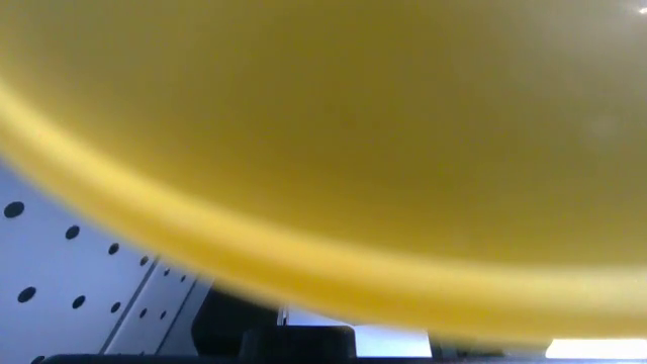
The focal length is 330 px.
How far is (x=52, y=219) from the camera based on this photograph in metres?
0.116

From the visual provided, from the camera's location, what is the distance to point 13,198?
10.2 cm

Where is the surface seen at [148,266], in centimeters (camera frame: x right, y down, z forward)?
(-9.4, 4.3, 17.3)

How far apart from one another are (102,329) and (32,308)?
0.044m

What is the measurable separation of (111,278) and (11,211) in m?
0.061

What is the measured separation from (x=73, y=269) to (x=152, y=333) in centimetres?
8.5

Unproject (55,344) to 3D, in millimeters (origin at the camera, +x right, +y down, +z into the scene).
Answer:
(-112, 66, 134)

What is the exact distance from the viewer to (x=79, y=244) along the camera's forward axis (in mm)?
129

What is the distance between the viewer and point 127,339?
176mm

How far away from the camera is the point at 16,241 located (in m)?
0.106

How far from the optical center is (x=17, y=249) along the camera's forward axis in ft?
0.353

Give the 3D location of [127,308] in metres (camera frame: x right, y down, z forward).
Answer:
(-0.103, 0.065, 0.168)

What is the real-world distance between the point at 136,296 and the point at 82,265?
46mm

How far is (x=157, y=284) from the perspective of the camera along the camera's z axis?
0.607 ft

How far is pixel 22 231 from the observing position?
107 millimetres

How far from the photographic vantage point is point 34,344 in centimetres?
12.5
